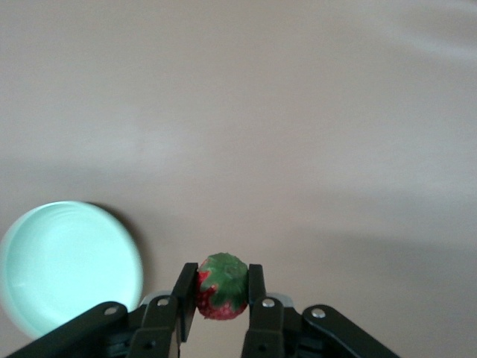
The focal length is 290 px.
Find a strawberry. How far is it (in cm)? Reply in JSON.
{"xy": [222, 281], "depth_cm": 14.1}
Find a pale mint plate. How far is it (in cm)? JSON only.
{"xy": [70, 259], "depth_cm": 40.6}
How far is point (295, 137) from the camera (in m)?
0.380
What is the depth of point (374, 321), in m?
0.379
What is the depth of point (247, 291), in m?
0.144
